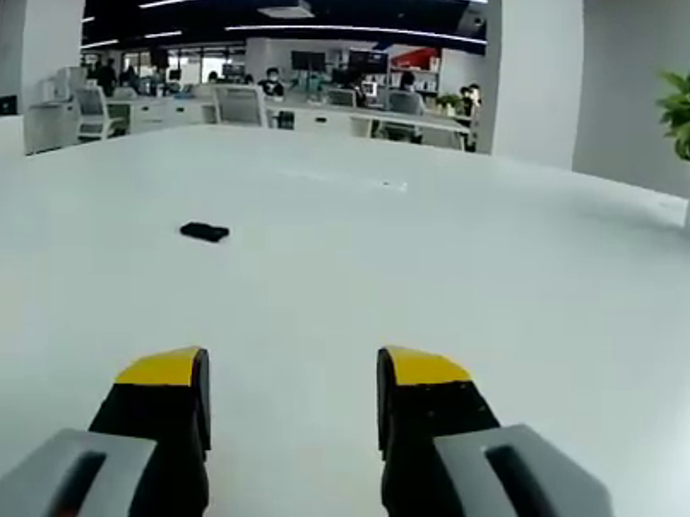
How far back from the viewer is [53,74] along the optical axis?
2.991 m

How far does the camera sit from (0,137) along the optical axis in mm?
1245

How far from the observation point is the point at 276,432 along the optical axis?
0.136 m

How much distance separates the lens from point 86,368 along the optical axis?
0.137 meters

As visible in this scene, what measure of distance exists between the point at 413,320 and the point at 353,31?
205.49 inches

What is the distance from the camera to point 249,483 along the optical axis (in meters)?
0.111

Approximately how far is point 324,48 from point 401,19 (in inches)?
47.74

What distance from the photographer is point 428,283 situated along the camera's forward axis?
0.894 ft

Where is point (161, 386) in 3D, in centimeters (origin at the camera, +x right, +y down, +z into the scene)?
(-4.4, 3.4, 7.9)

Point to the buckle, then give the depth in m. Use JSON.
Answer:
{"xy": [204, 231], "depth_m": 0.307}

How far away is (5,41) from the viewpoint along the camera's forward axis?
7.965 feet

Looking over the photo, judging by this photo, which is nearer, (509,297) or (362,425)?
(362,425)

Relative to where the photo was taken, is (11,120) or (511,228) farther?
(11,120)

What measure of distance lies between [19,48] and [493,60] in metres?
5.155

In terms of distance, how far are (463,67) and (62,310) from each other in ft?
17.561

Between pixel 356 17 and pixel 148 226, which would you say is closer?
pixel 148 226

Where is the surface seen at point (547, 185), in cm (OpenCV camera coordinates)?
(47.5, -14.7, 73.9)

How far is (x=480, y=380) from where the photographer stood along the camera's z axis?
0.176 metres
